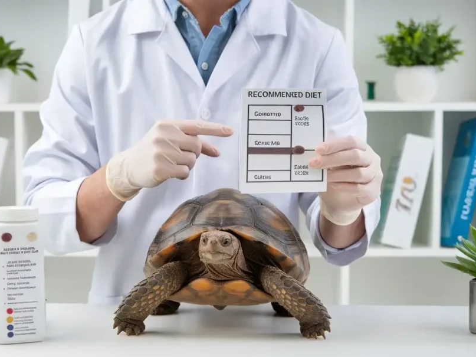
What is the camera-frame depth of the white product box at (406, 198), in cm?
197.1
